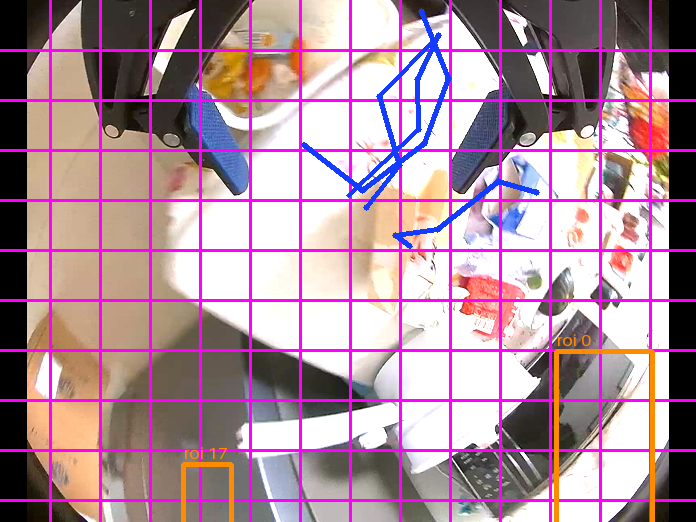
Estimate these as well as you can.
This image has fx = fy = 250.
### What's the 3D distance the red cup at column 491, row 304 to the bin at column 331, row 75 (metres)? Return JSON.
{"result_m": 0.321}

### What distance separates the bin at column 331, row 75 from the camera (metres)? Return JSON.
{"result_m": 0.161}

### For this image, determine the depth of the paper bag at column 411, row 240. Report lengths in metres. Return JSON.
{"result_m": 0.181}

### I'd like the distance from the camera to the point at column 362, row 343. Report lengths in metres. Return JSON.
{"result_m": 0.312}

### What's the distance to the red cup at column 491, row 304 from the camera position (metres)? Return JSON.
{"result_m": 0.289}

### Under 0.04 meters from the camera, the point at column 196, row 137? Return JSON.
{"result": false}

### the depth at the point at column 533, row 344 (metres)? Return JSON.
{"result_m": 0.435}

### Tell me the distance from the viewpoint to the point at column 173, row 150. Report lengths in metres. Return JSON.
{"result_m": 0.349}

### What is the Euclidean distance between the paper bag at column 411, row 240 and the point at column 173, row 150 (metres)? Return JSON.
{"result_m": 0.457}

